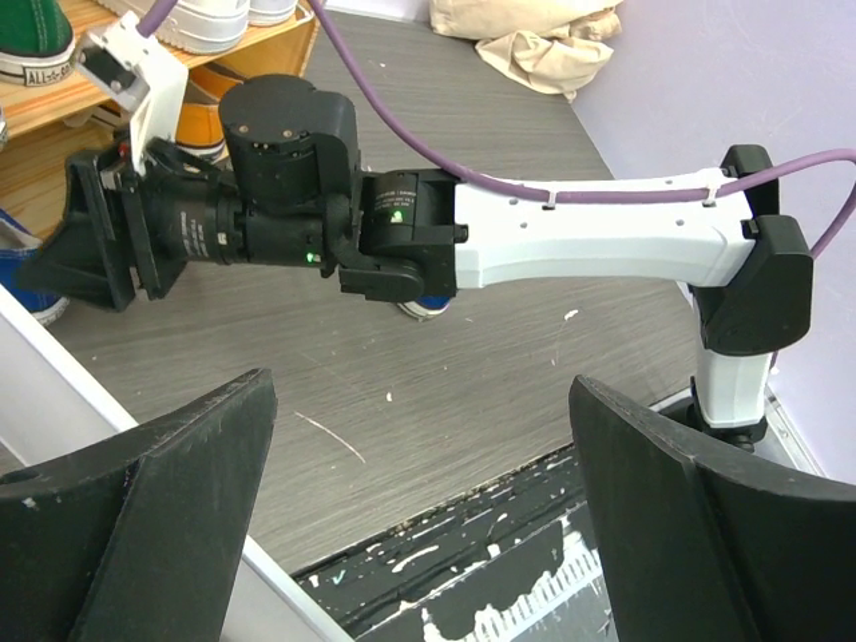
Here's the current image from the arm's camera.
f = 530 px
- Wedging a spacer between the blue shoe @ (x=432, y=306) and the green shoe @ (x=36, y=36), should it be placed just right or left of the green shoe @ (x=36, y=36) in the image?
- Right.
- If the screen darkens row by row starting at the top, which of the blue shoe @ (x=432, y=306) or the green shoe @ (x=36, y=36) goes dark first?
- The green shoe.
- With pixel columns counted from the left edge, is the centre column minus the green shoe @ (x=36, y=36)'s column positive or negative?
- Positive.
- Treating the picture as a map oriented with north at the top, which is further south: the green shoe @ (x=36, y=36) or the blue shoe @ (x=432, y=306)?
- The blue shoe.
